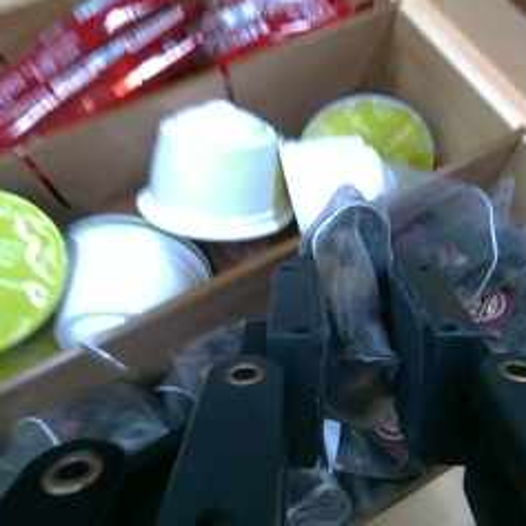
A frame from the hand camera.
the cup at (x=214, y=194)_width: 4.1 cm
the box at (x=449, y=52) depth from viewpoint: 16.3 cm
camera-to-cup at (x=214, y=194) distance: 14.7 cm
